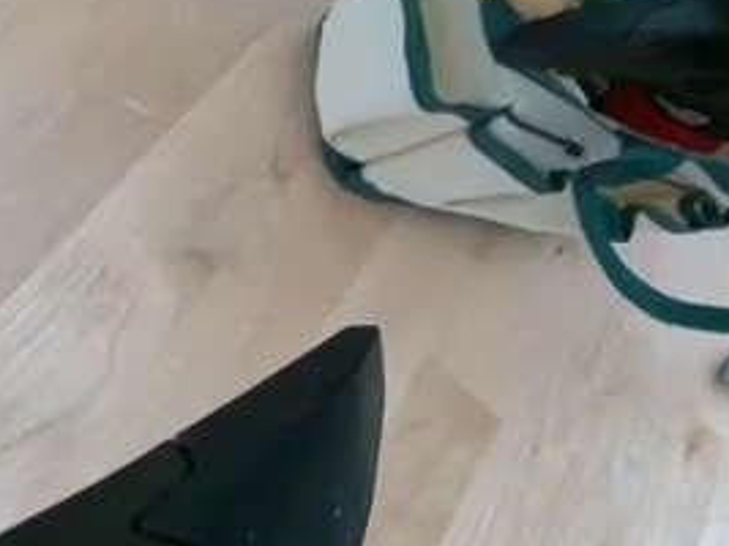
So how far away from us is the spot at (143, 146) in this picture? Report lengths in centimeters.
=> 33.8
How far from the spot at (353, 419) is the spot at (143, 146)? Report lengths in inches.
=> 10.4
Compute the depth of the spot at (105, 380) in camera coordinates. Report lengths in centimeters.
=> 31.7
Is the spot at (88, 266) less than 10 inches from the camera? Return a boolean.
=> false
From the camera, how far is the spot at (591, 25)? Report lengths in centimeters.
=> 22.3
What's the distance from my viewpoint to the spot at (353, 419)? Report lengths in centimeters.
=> 9.3
